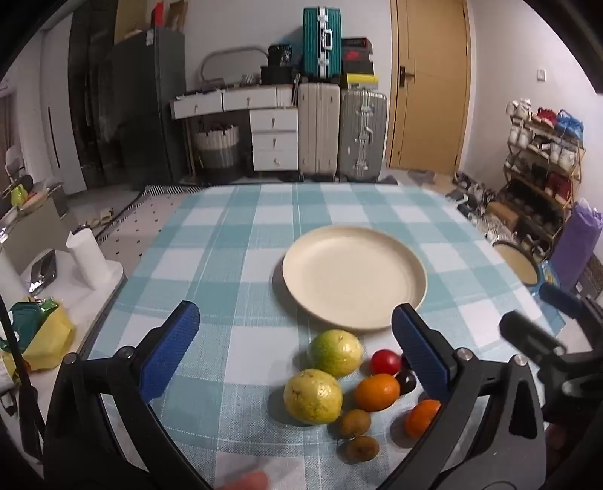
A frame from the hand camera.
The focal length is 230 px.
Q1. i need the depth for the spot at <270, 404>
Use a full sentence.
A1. The camera is separated from the spot at <270, 404> by 0.18 metres.

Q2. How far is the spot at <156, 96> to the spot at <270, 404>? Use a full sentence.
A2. A string stretched from the spot at <156, 96> to the spot at <270, 404> would measure 1.98 metres.

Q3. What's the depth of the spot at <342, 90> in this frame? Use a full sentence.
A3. In camera coordinates, the spot at <342, 90> has a depth of 1.41 metres.

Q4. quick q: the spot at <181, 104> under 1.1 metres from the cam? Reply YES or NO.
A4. NO.

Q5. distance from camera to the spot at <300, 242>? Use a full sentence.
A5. The distance between the lens and the spot at <300, 242> is 0.35 metres.

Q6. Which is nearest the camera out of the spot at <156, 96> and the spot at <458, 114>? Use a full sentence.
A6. Checking the spot at <156, 96> against the spot at <458, 114>, the one with less depth is the spot at <156, 96>.

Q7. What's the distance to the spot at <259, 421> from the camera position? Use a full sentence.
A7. Relative to the camera, the spot at <259, 421> sits at a depth of 0.16 metres.

